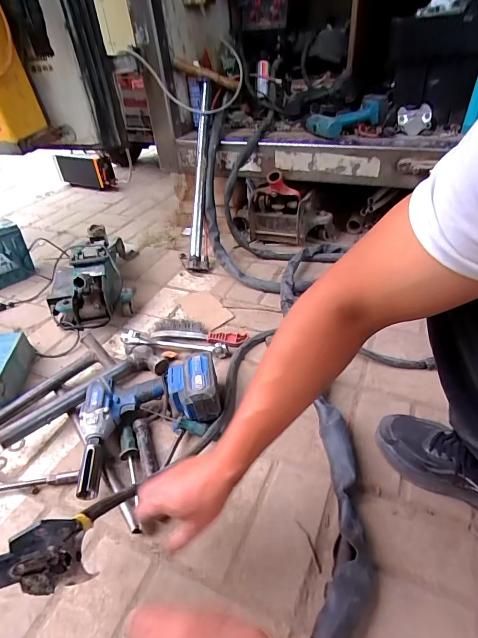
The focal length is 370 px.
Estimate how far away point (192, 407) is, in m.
0.599
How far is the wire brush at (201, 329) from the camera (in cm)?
86.5
